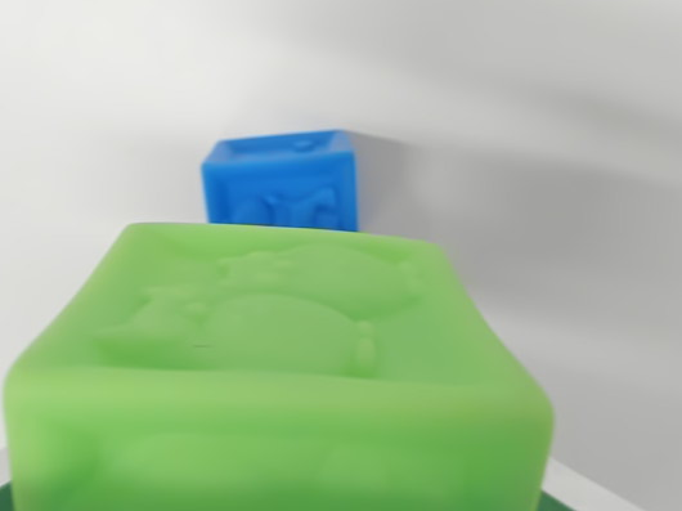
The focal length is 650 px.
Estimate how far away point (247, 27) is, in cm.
26.2
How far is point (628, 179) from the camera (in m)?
0.276
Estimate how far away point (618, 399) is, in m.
0.306
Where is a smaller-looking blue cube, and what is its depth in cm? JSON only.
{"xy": [282, 180], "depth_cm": 22.9}
